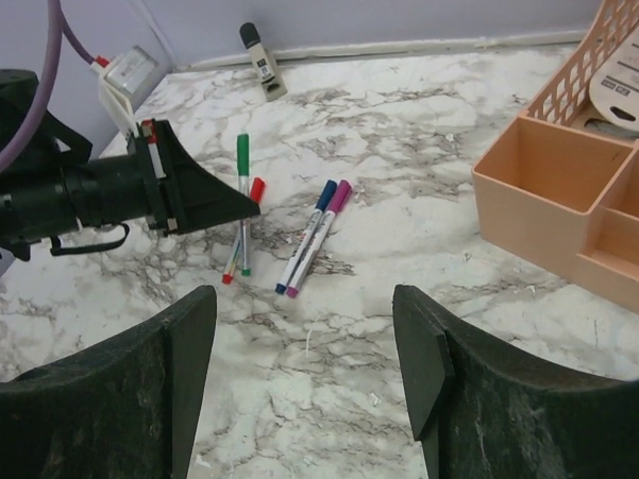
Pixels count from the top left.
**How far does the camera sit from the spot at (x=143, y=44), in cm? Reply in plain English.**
The range from the camera to the spot at (x=143, y=44) is 78.5cm.

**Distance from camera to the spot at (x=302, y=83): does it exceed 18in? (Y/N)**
Y

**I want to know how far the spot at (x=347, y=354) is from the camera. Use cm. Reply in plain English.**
The estimated depth of the spot at (x=347, y=354) from the camera is 35.5cm.

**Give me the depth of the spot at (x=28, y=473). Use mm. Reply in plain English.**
The z-distance from the camera to the spot at (x=28, y=473) is 57mm.

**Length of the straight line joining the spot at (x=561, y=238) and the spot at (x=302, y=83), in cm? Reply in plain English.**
In the real scene, the spot at (x=561, y=238) and the spot at (x=302, y=83) are separated by 44.4cm, point to point.

